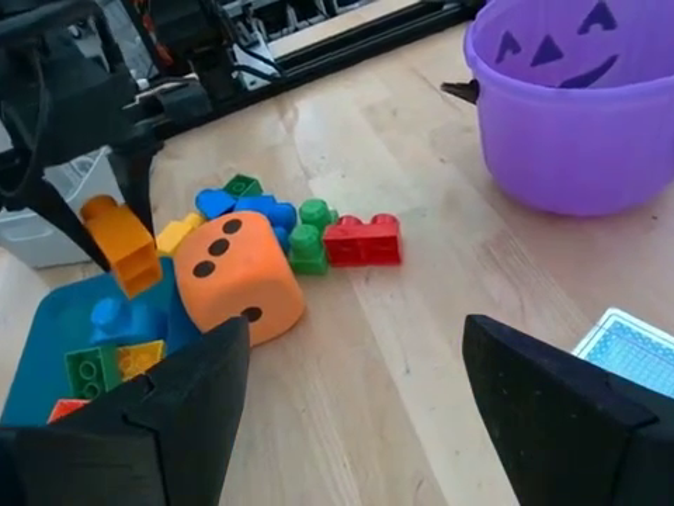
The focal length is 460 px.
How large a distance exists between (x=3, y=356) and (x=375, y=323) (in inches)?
14.50

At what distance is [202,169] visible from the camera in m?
0.557

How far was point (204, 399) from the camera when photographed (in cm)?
7.2

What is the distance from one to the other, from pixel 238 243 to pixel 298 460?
0.156m

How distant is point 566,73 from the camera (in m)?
0.426

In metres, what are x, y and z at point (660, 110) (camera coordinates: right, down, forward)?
(0.190, -0.084, 0.275)

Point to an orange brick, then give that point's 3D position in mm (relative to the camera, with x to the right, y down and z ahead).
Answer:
(122,243), at (-142, -6, 291)

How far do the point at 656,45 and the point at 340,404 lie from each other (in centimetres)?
37.5

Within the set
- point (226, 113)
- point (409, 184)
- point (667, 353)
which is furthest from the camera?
point (226, 113)

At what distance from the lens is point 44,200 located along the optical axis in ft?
0.827

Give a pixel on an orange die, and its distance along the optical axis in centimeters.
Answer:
(235,274), 31.5 centimeters

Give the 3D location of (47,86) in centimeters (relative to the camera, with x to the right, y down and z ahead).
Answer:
(-14.3, -8.2, 21.4)

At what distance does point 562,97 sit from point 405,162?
0.208 meters

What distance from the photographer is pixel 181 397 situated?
64mm

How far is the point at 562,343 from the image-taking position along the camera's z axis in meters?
0.310

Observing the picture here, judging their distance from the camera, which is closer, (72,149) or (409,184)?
(72,149)

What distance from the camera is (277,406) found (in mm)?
326

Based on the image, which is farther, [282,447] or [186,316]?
[186,316]

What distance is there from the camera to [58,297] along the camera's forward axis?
0.368 metres

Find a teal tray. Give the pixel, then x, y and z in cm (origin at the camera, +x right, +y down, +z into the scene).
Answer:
(44, 353), at (-23.4, 8.0, 34.4)
